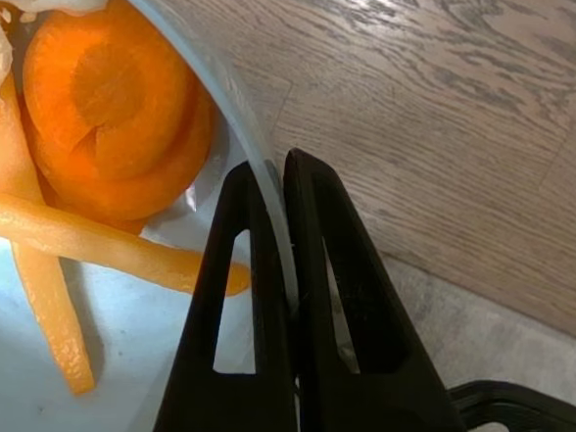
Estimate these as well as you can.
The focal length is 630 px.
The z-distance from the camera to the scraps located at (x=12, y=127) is 112 millimetres.
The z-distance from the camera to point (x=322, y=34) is 712 millimetres.
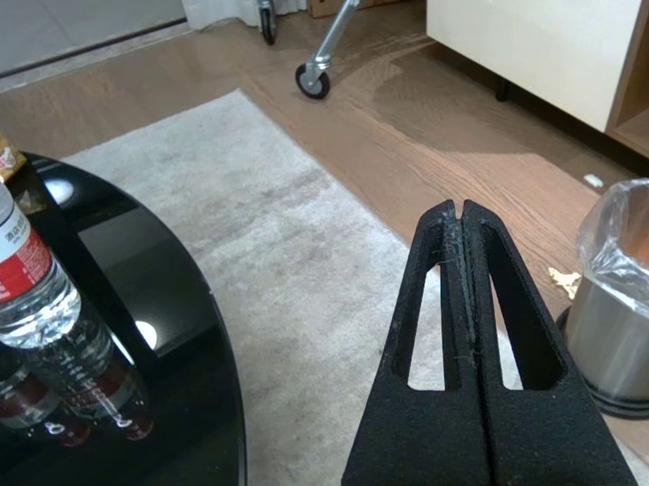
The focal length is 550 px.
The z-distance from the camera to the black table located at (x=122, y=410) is 429 millimetres.
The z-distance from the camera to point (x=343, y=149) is 1389 millimetres.
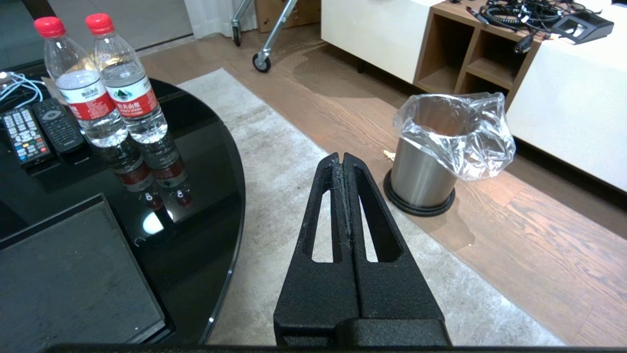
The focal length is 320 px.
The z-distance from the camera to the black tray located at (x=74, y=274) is 370 millimetres.
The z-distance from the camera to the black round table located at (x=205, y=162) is 525 millimetres.
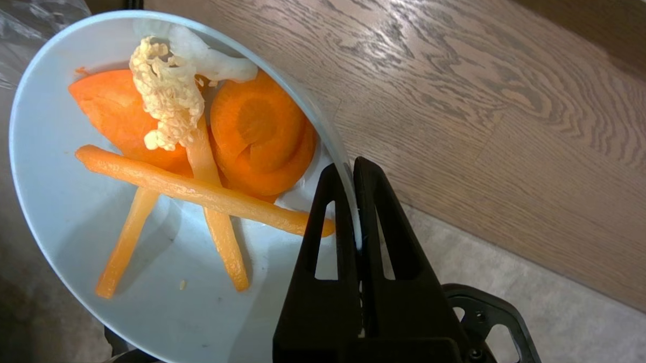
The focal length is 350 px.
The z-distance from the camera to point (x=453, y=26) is 643 millimetres.
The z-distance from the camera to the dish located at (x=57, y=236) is 123 millimetres.
